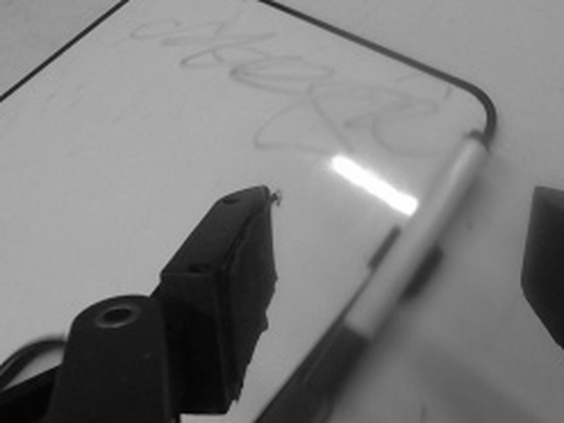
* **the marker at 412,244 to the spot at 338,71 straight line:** 3 inches.
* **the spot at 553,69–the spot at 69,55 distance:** 9 inches.
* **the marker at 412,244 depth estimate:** 6 inches.
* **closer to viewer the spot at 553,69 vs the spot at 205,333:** The spot at 205,333.
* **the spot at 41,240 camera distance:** 8 inches.
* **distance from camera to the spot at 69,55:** 10 inches.
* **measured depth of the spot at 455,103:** 7 inches.
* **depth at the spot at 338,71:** 8 inches.
